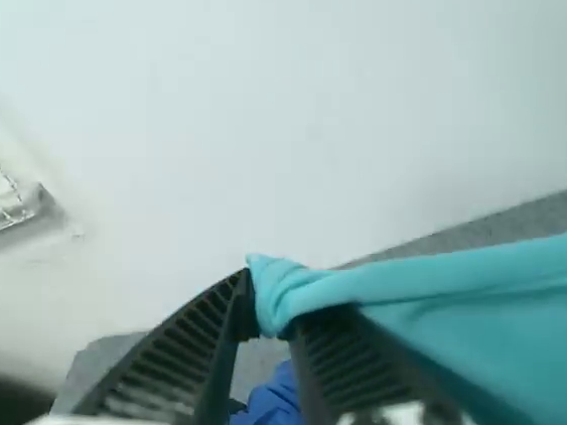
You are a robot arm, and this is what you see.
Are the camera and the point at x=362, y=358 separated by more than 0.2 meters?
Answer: no
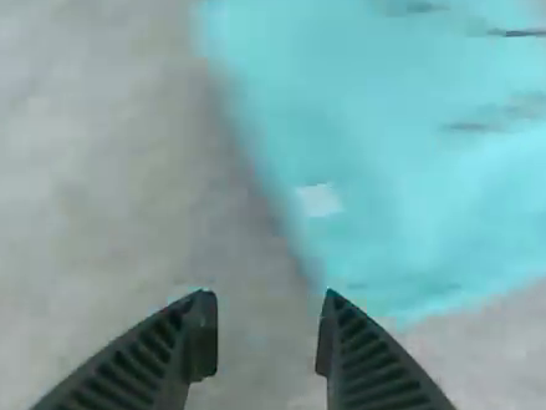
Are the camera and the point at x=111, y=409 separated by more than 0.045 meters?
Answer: yes
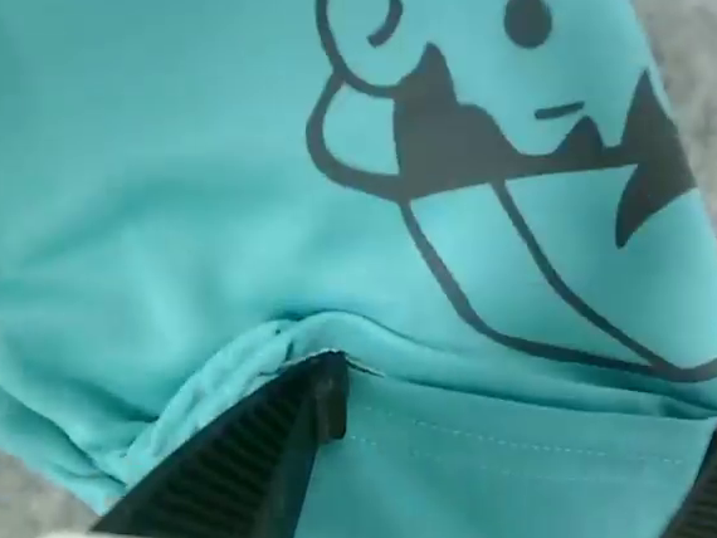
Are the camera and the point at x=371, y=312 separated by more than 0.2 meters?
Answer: no
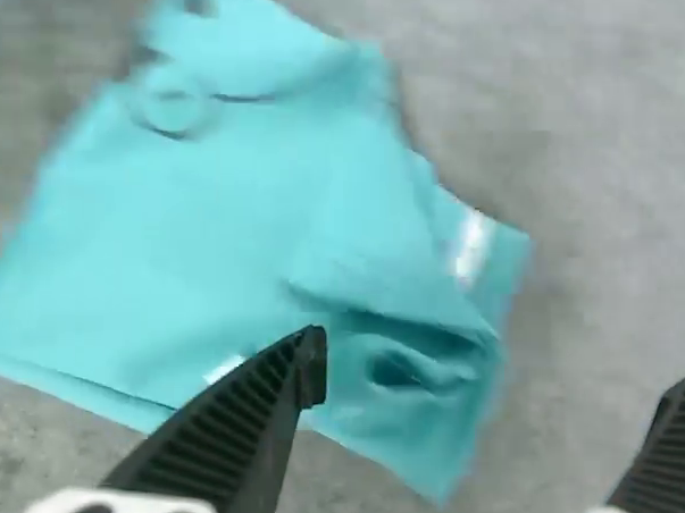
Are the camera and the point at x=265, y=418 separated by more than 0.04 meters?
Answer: yes
